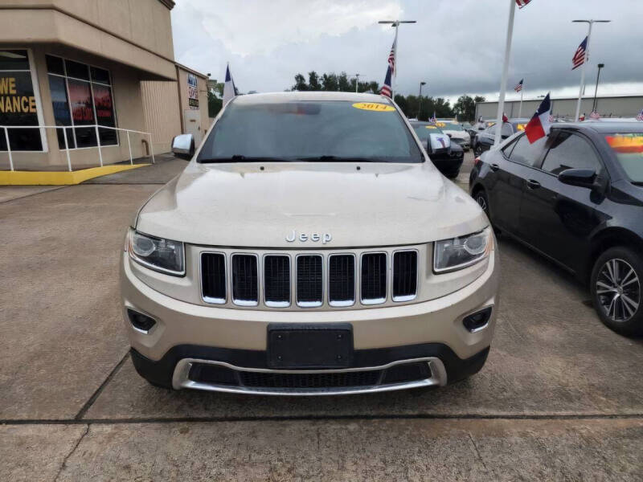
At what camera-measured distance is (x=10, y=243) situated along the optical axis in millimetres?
5711

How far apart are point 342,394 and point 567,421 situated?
124cm

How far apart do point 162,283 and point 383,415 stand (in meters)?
1.32

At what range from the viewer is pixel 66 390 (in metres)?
2.67

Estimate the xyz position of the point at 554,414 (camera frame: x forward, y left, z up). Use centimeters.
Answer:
(246, -123, -92)

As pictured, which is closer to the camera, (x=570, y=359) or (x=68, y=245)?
(x=570, y=359)

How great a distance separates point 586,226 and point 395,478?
2.75 m

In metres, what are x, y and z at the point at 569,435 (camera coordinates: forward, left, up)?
(2.30, -1.23, -0.96)

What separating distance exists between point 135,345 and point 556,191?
372 centimetres

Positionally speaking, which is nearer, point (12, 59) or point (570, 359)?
point (570, 359)

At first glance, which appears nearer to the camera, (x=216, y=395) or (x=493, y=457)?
(x=493, y=457)

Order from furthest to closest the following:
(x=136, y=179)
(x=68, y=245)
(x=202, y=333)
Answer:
(x=136, y=179) > (x=68, y=245) > (x=202, y=333)

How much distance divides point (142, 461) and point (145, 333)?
0.58 metres

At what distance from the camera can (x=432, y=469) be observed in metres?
2.07

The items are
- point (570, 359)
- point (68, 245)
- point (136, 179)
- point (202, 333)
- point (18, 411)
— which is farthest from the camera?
point (136, 179)

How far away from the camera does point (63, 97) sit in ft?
42.0

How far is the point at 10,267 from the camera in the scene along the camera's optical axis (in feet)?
15.8

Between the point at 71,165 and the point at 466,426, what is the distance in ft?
41.8

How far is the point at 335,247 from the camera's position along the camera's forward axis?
1973mm

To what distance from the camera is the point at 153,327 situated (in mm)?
2102

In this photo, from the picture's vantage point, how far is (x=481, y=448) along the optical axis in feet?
7.23

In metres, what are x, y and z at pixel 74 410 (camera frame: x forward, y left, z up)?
(2.49, 1.33, -0.91)

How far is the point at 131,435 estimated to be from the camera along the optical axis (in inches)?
90.6
